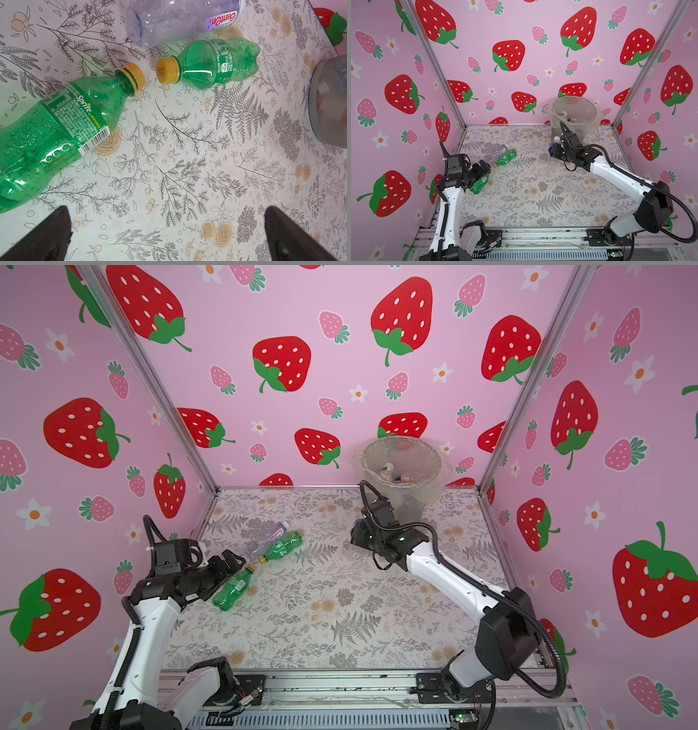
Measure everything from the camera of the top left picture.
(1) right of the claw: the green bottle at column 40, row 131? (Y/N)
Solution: N
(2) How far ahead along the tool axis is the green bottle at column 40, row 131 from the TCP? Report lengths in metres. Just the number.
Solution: 0.071
